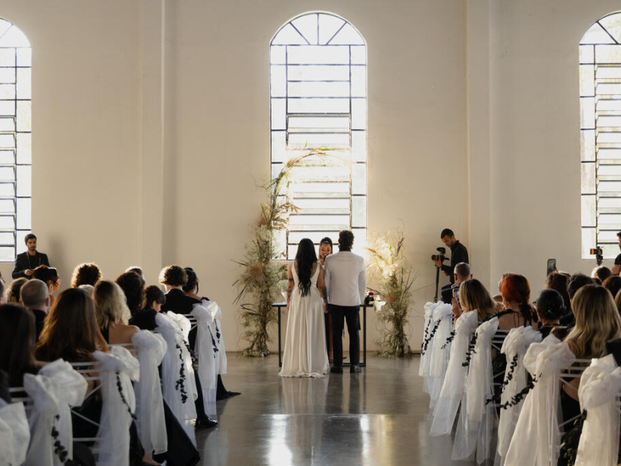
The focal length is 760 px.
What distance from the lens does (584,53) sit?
36.0ft

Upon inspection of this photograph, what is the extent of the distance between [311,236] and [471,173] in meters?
2.42

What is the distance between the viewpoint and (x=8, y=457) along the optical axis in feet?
8.46

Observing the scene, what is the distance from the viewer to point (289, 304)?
8827 millimetres

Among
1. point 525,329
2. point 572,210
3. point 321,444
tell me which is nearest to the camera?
point 525,329

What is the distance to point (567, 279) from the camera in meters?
5.60

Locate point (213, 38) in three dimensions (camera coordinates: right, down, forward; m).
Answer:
(-1.40, -2.80, 10.95)

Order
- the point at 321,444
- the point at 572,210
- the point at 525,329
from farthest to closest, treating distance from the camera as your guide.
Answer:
the point at 572,210, the point at 321,444, the point at 525,329

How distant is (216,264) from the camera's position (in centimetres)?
1085

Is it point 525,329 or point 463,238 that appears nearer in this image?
point 525,329

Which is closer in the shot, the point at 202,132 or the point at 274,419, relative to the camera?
the point at 274,419

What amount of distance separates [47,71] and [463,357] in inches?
313

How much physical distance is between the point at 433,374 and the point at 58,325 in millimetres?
3900

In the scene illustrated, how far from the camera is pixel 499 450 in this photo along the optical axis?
4453mm

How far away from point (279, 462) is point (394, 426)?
1.38 meters

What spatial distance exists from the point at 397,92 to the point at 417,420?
19.1 ft

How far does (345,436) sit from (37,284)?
2569 mm

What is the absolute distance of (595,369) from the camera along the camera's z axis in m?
3.09

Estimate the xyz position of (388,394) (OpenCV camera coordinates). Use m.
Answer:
(0.76, 1.58, 7.46)

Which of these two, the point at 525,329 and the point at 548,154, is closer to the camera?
the point at 525,329

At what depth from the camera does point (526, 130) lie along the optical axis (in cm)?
1081

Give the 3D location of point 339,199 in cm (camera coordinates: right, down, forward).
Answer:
(42, -48, 1103)

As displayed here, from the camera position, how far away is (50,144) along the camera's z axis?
35.4 ft
